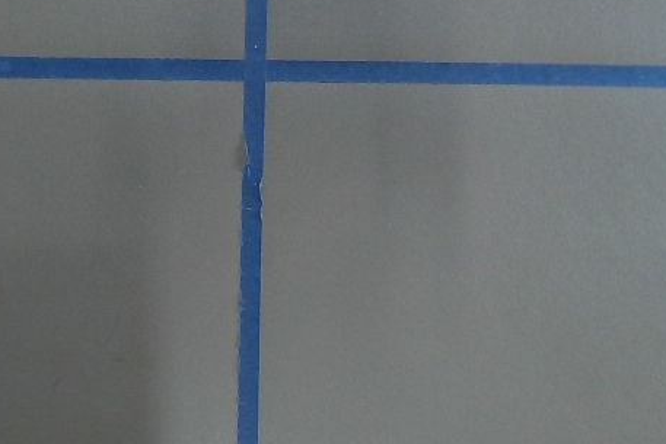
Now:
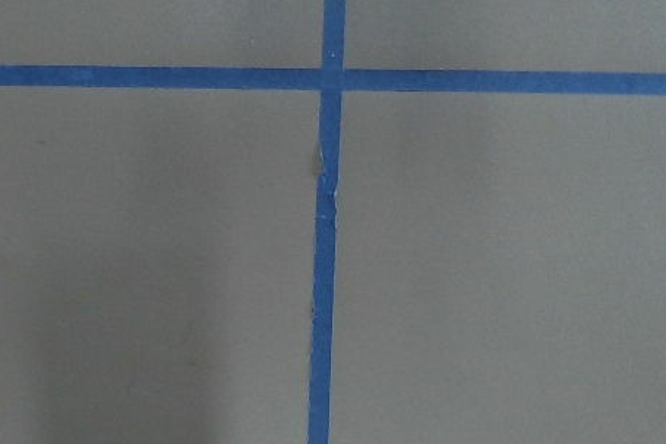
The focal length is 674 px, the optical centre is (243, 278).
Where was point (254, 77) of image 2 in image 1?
[177, 69]
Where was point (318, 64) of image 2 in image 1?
[241, 55]
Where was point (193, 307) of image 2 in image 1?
[119, 302]
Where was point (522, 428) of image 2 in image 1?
[448, 416]
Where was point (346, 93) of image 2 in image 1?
[269, 85]
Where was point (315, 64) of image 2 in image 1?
[238, 55]
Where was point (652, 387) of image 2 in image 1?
[572, 373]
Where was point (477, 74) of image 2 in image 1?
[398, 66]
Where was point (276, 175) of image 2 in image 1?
[200, 167]
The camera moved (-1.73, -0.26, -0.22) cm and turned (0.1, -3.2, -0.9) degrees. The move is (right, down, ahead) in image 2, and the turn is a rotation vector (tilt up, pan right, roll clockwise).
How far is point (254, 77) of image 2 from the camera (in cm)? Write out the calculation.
Same point in image 1: (177, 69)
Lens distortion: small
Corrected for the turn = (177, 69) rotated by (-0.1, 3.2, 0.9) degrees = (218, 70)
Shift in x = 218 - 254 = -36 px
Pixels from centre = 218 - 243 = -25 px
Depth = (focal length * move right - pixels from centre * move ahead) / shift = (674 * (-1.73) - (-25) * (-0.22)) / (-36) = (-1166.02 - 5.5) / (-36) = -1171.52 / (-36) = 32.5 cm
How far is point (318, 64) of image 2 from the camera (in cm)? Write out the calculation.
Same point in image 1: (241, 55)
Lens distortion: small
Corrected for the turn = (241, 55) rotated by (-0.1, 3.2, 0.9) degrees = (282, 56)
Shift in x = 282 - 318 = -36 px
Pixels from centre = 282 - 243 = 39 px
Depth = (focal length * move right - pixels from centre * move ahead) / shift = (674 * (-1.73) - 39 * (-0.22)) / (-36) = (-1166.02 - (-8.58)) / (-36) = -1157.44 / (-36) = 32.2 cm
